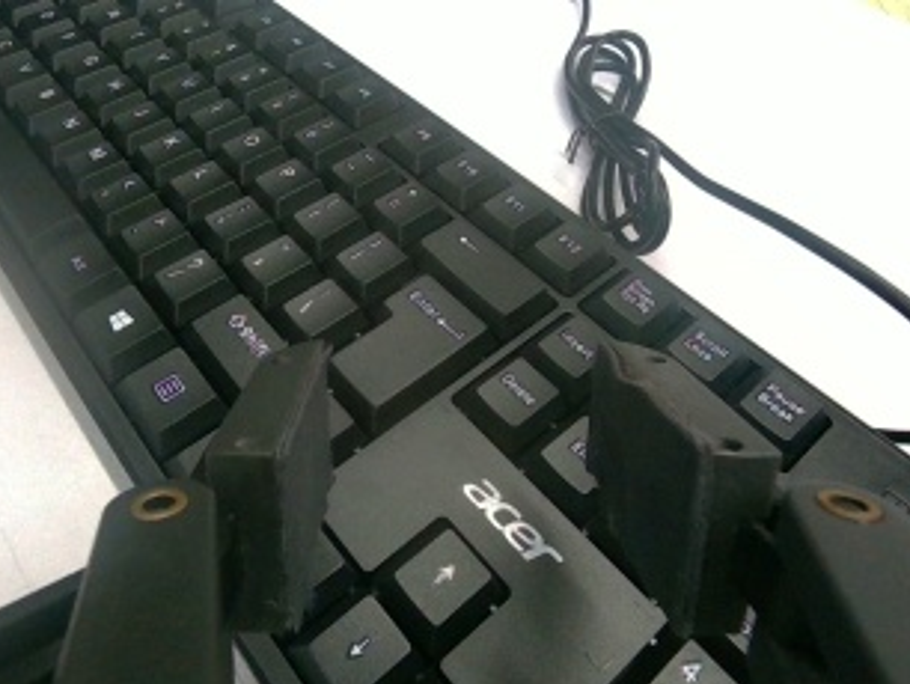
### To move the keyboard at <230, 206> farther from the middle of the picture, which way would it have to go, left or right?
left

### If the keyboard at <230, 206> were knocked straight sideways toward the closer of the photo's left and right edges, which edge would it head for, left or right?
left

